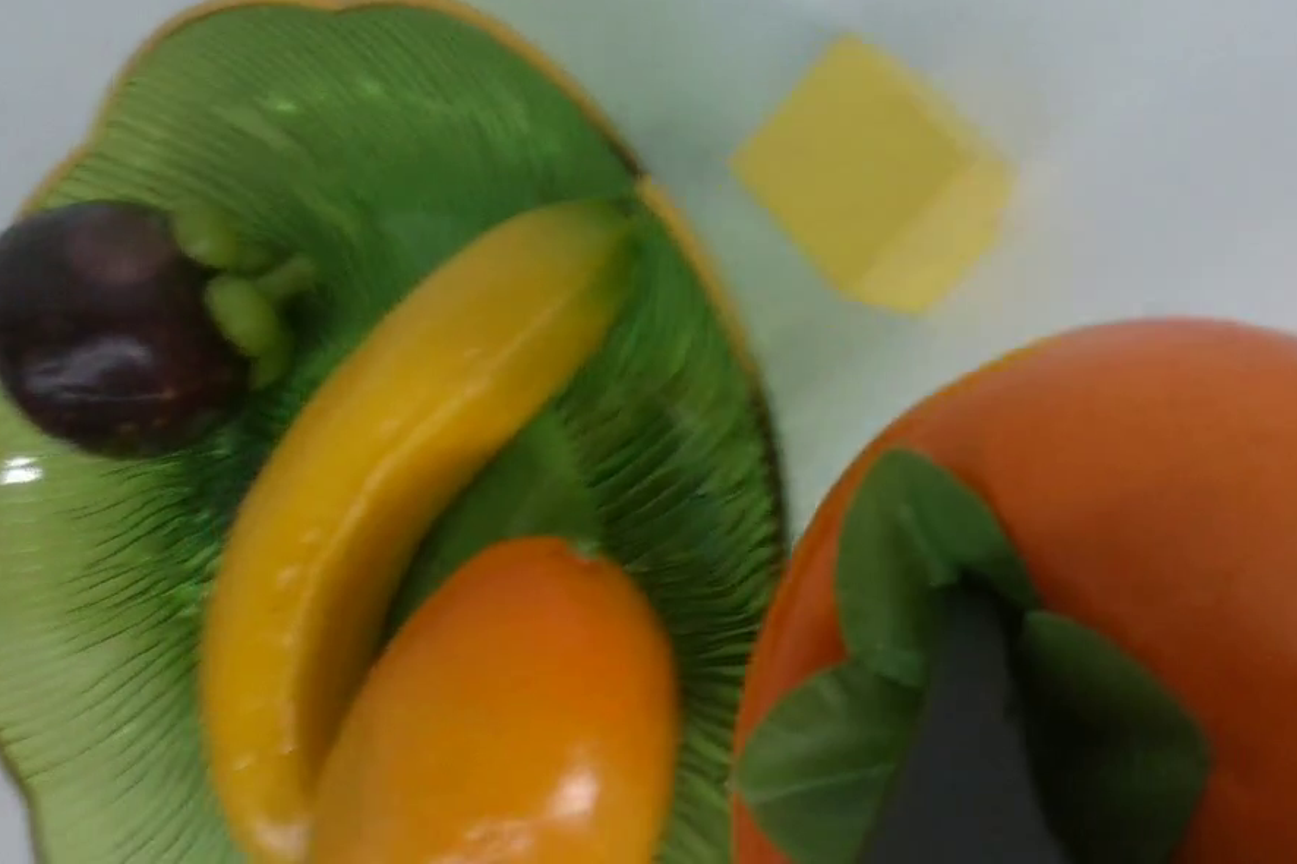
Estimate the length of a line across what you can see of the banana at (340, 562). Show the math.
True span ≈ 14.9 cm
Edge pixels: (213, 784), (546, 207)
Apparent span = √((546 − 213)² + (784 − 207)²) = 666 px
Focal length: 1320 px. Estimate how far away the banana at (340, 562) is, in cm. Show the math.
Distance = focal length × true span / apparent span = 1320 × 14.9 / 666 = 29.5 cm
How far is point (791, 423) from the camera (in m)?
0.278
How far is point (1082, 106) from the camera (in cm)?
25.2
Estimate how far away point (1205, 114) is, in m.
0.241
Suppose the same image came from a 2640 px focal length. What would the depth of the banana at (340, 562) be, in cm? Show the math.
Distance = focal length × true span / apparent span = 2640 × 14.9 / 666 = 59.1 cm
